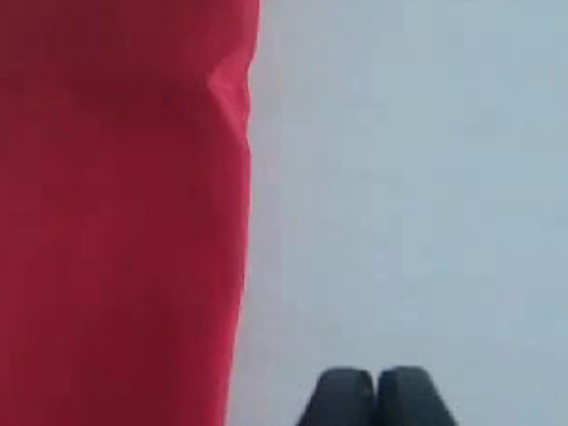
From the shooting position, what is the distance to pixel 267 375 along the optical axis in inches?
9.85

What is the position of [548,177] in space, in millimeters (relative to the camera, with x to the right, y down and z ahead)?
(74, -10, 257)

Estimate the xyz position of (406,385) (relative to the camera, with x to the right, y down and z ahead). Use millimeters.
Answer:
(14, 20, 110)

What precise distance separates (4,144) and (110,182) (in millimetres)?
28

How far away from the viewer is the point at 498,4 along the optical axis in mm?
262

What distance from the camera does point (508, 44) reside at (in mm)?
261

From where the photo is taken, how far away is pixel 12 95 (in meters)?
0.25

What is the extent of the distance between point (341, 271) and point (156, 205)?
53 millimetres

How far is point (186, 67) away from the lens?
249 millimetres

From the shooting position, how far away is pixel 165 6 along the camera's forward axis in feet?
0.82

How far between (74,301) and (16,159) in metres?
0.04

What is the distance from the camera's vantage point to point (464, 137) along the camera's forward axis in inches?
10.16

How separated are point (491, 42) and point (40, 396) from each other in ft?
0.50

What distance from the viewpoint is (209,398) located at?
24.4 cm
